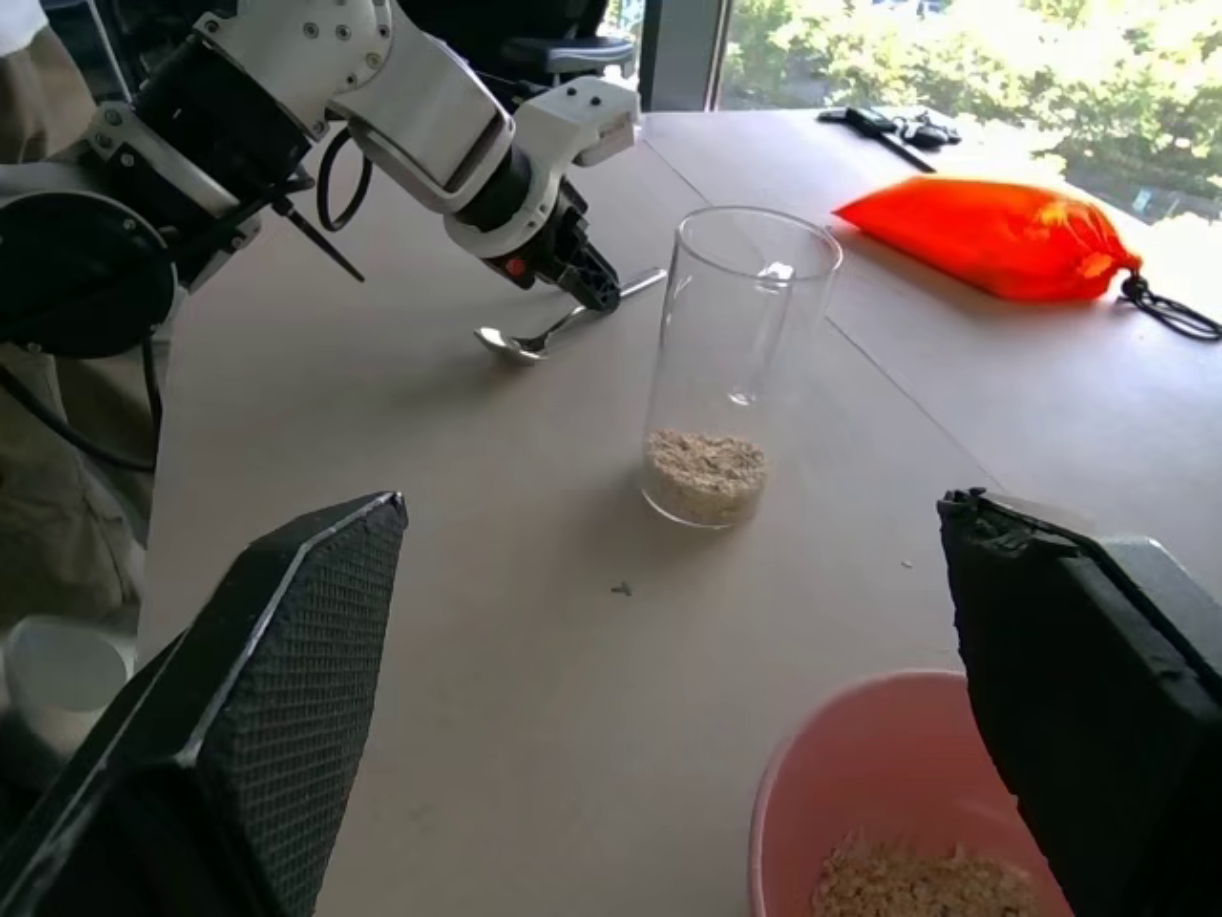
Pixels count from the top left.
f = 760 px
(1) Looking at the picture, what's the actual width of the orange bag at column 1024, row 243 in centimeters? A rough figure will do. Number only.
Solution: 8
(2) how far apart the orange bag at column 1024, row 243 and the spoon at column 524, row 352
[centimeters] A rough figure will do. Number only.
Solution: 36
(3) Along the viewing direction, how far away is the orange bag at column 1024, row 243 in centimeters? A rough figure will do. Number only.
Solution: 53
